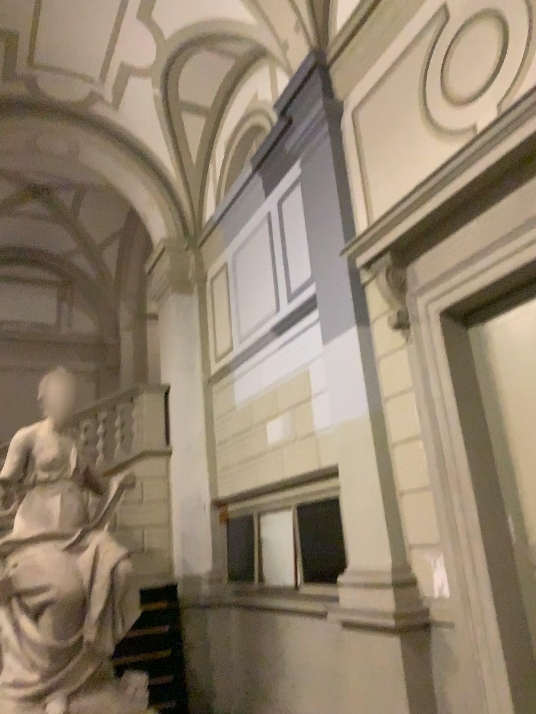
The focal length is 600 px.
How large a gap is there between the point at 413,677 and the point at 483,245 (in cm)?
292

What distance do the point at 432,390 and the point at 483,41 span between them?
2.36m

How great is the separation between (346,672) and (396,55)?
4921 mm

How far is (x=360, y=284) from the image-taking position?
195 inches

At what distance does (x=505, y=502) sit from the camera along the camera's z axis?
384cm

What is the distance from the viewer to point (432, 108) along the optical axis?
14.2 feet

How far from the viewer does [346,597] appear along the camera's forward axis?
450 centimetres

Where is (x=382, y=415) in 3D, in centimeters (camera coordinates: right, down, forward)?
(90, 51, 462)

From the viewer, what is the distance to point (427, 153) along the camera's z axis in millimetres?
4324

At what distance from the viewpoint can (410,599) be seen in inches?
164

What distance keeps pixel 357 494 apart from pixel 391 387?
2.88 ft

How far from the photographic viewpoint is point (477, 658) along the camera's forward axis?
368 cm

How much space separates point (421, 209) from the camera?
410cm

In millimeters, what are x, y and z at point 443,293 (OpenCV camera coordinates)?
(1234, -395, 4156)

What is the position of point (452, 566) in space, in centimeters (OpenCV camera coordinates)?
(121, 141, 388)

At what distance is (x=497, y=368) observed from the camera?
4.03 metres
